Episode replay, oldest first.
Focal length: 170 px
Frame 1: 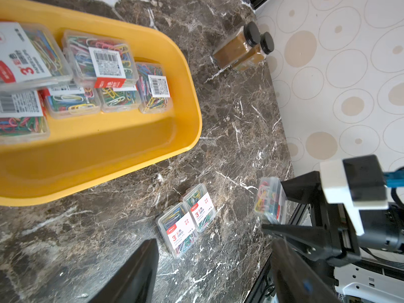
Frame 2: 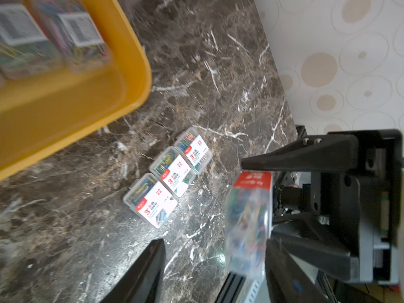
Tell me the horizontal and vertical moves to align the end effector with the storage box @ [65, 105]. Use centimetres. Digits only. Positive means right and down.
[-17.9, -4.2]
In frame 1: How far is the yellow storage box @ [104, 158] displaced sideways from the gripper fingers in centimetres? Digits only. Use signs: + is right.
-14.8
